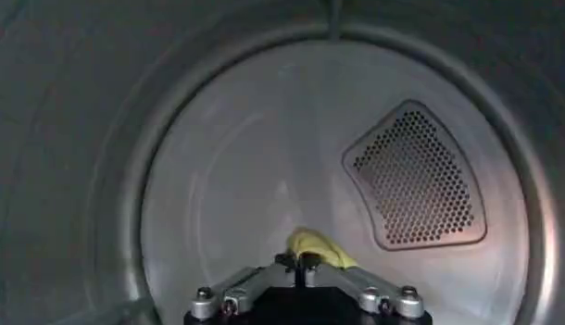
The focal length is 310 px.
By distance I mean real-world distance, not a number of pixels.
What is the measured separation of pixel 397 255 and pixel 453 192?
129 mm

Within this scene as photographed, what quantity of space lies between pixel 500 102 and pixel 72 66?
57.8 cm

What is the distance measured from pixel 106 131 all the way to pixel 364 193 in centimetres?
40.9

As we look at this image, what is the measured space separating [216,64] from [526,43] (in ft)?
1.427

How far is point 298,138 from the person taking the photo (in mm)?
533

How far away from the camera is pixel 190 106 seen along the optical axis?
1.744ft

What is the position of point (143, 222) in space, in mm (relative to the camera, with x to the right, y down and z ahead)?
(-240, 104, 520)

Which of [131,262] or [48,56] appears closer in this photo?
[48,56]

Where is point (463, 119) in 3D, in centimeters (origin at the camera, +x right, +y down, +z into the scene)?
(27.9, -6.6, 47.4)

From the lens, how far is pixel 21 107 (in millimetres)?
343

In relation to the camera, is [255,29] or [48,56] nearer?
[48,56]

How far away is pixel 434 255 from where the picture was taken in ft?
1.525

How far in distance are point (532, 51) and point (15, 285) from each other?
2.224 feet

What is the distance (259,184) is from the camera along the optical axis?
540mm

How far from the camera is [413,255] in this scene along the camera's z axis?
472 millimetres

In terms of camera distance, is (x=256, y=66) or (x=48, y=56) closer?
(x=48, y=56)

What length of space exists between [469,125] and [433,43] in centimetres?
13.7

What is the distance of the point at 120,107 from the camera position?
451 mm

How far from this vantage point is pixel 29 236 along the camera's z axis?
36.8 cm

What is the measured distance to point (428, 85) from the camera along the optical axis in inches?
19.21

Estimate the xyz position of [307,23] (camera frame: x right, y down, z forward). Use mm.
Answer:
(41, -225, 498)
